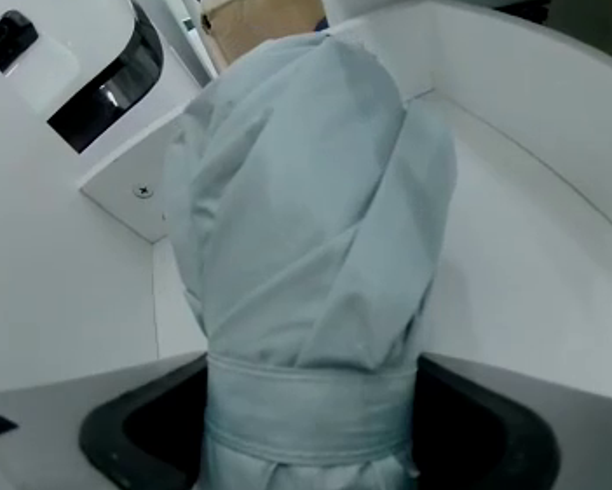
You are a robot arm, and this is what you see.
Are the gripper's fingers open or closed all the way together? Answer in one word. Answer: Open
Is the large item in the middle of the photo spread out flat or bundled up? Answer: It is folded and bundled up, with a band around it.
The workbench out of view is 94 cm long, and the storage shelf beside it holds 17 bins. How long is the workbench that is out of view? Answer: 94 cm
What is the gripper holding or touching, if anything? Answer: It is holding a grey-blue fabric bundle that looks like a folded umbrella.
Nearer to camera: the spot at pixel (115, 190), or the spot at pixel (314, 435)? Tell me briefly. Answer: Looks like the spot at pixel (314, 435).
